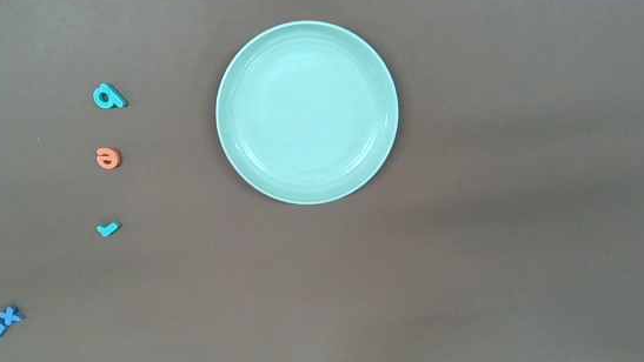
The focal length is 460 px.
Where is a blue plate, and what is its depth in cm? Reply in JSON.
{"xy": [309, 107], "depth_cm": 51.3}
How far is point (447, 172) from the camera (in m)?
0.537
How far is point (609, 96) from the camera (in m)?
0.502
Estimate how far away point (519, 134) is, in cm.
52.0
